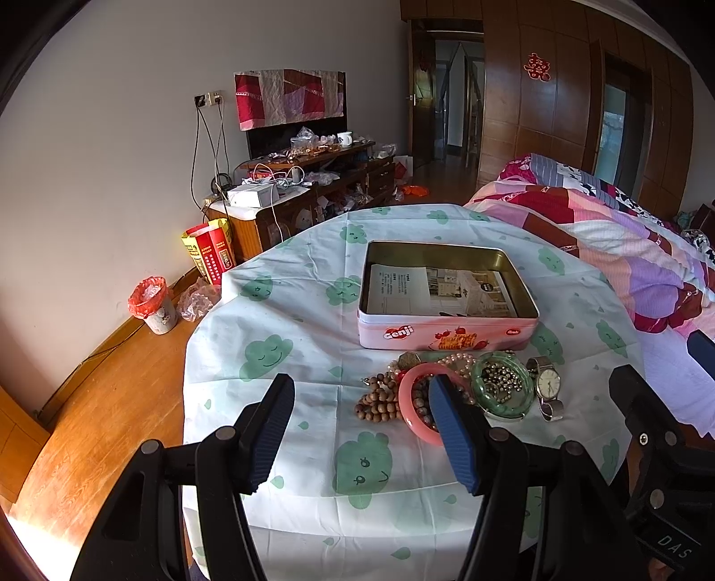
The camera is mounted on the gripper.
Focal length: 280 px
(1) Give the depth of the silver wristwatch at (548, 385) relative to the camera.
Solution: Approximately 21.3 centimeters
(2) How far off is the spot at pixel (278, 164) from whoever took this picture?
Solution: Approximately 126.0 centimeters
(3) How far off is the cluttered TV cabinet at (313, 179) from whoever took this picture?
Solution: Approximately 141.2 centimeters
(4) Tell me the distance from the camera to the small bin at (152, 304).
Solution: Approximately 98.4 centimeters
